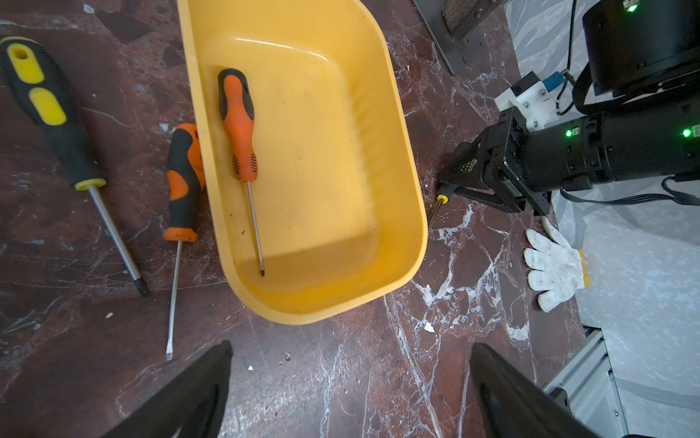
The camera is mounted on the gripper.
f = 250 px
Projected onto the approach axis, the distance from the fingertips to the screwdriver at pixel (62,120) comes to 9.2 centimeters.
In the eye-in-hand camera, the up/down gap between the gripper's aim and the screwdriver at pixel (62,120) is 7.0 centimeters up.
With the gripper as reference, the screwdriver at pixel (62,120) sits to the left.
